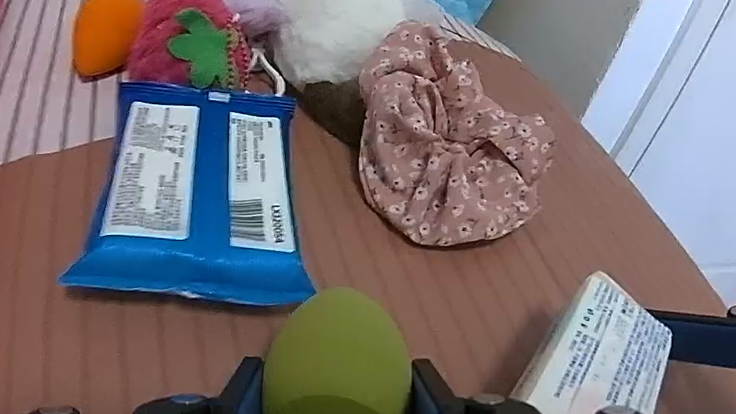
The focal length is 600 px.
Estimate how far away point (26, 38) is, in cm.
29.5
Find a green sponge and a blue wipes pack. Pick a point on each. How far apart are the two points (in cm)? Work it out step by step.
Green sponge: at (335, 376), depth ≈ 13.2 cm
Blue wipes pack: at (193, 213), depth ≈ 20.4 cm
Offset across the image ≈ 6.2 cm
Depth offset = 20.4 − 13.2 = 7.2 cm
Distance = √(offset across the image² + depth offset²) = √(6.2² + 7.2²) = 9.5 cm
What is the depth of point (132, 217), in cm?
19.4
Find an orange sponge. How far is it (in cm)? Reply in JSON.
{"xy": [108, 18], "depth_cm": 26.9}
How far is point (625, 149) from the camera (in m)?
0.765
